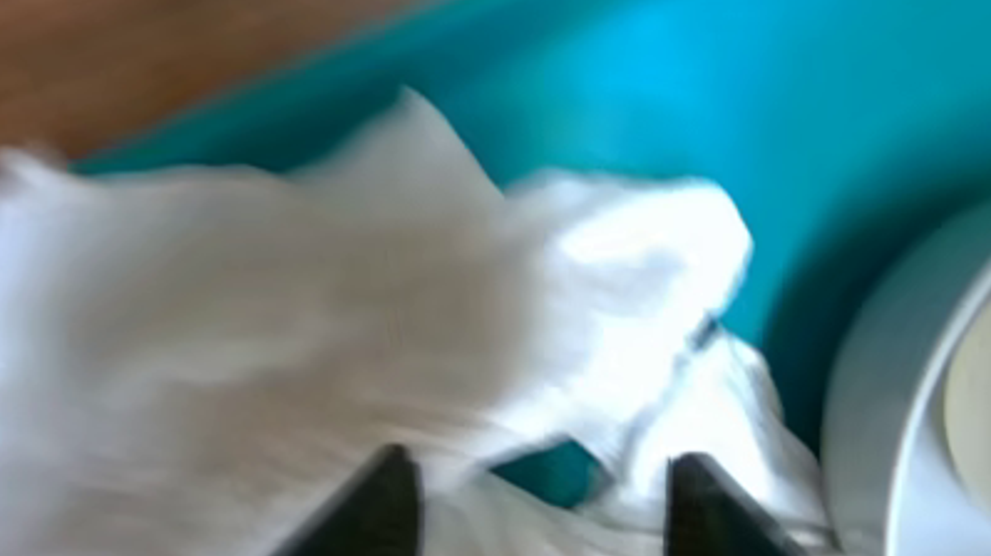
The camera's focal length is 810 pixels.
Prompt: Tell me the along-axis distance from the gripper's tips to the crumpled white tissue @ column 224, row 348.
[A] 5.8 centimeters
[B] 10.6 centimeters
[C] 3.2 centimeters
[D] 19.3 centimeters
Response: C

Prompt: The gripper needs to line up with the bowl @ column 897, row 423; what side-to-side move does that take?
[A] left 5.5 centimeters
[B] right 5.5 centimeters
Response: B

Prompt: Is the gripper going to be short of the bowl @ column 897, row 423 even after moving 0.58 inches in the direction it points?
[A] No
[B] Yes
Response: B

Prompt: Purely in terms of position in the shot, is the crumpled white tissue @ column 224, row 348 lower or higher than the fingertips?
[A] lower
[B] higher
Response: B

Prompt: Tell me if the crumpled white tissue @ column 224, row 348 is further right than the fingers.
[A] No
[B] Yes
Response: A

